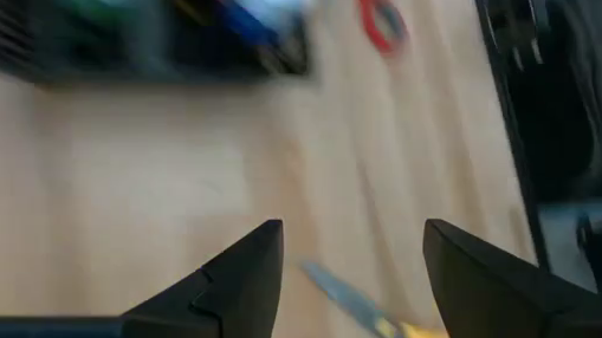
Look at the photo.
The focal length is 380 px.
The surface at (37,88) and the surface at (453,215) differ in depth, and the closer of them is the surface at (37,88).
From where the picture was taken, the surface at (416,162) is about 320 mm away.
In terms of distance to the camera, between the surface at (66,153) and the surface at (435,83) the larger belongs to the surface at (435,83).
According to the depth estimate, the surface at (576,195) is 755 mm from the camera.
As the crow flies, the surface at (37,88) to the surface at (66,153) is 38 mm.
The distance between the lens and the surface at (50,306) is 197 mm.
